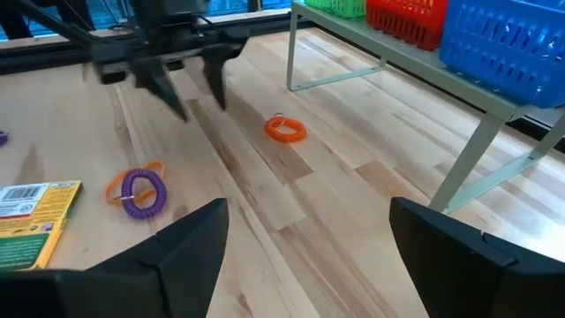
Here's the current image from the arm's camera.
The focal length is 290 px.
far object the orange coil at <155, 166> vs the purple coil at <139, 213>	the orange coil
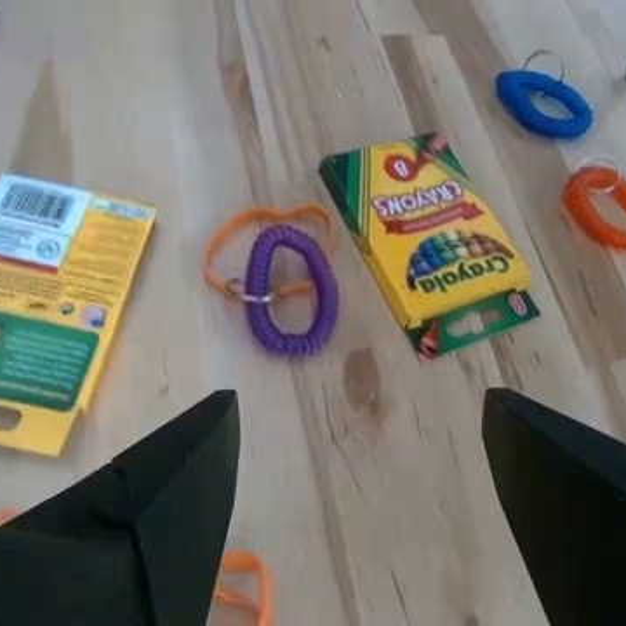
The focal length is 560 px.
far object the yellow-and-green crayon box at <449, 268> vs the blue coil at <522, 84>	the blue coil
